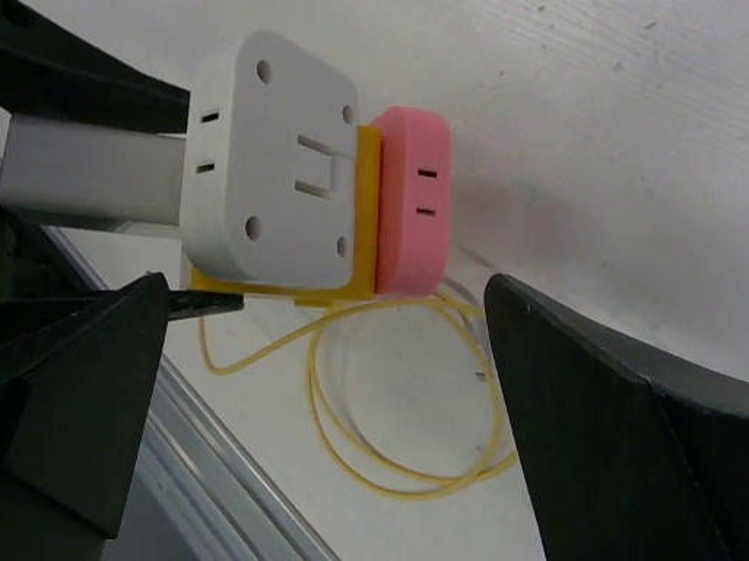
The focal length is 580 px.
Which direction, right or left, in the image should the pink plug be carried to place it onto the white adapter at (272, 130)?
Left

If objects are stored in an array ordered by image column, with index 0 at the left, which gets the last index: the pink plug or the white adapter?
The pink plug

